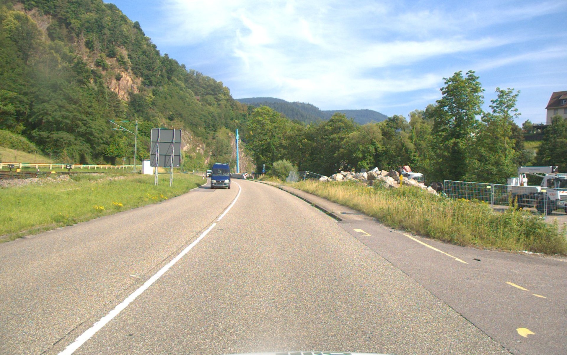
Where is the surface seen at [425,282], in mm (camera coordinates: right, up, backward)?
(2029, -1514, -7034)

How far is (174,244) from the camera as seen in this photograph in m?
10.8

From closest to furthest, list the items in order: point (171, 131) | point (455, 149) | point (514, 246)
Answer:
point (514, 246)
point (171, 131)
point (455, 149)

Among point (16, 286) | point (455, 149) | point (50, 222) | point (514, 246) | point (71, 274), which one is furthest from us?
point (455, 149)

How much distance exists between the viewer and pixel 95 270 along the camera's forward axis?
25.8ft

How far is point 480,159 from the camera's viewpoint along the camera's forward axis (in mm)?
55199

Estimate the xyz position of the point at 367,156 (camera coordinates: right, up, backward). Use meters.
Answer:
(12.24, 2.58, -73.47)

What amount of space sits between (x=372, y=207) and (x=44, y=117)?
71.5m

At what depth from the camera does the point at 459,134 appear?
5806cm

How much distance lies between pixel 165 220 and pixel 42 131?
7175 cm

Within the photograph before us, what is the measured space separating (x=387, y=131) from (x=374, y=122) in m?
6.01

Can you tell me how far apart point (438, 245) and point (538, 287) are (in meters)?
4.25

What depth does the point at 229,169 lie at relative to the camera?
50.2m

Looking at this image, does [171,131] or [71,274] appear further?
[171,131]

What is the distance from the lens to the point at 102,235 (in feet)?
40.2

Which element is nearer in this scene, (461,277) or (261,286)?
(261,286)

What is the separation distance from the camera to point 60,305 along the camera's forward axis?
5.73 metres

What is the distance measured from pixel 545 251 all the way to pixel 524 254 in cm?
112

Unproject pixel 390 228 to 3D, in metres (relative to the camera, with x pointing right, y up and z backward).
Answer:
(3.14, -1.56, -14.59)

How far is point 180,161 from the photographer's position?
129 ft

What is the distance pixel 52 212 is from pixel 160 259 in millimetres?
8846

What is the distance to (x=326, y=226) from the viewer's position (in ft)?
47.8

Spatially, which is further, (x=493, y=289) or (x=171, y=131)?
(x=171, y=131)
